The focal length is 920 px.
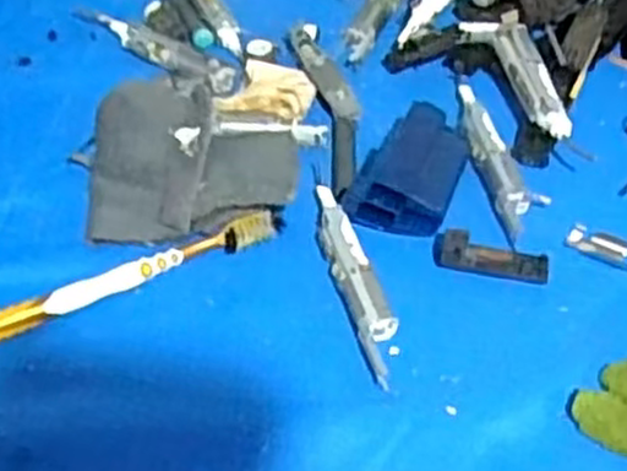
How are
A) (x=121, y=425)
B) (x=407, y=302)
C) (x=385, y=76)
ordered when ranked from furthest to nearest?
(x=385, y=76), (x=407, y=302), (x=121, y=425)

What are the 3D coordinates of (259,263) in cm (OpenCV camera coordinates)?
(-2.8, 1.4, 48.7)

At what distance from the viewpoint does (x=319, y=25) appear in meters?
0.643

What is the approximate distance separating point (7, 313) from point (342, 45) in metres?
0.278

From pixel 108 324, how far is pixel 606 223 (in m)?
0.275

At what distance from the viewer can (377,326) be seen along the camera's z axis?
0.452 m

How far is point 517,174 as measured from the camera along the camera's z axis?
1.704 ft

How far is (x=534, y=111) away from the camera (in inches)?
21.31

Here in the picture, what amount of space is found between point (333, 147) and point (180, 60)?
116 millimetres

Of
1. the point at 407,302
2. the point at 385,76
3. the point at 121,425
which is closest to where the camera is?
the point at 121,425

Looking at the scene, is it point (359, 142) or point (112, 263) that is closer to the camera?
point (112, 263)

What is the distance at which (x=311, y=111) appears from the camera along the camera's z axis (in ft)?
1.854

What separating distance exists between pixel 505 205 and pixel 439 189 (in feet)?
0.125

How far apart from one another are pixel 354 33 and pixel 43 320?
0.912ft

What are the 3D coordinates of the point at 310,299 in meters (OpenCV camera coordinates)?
(-0.001, 0.033, 0.470)

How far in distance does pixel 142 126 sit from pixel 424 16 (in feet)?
0.657

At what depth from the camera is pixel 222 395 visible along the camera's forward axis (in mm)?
435

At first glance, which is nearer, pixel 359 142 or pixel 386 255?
pixel 386 255

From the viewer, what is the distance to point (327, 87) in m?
0.572

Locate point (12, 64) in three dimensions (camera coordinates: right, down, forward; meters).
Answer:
(-0.186, -0.106, 0.604)

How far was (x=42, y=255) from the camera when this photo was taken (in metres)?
0.497

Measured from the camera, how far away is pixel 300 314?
46.4cm

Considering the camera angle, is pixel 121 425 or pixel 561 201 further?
pixel 561 201
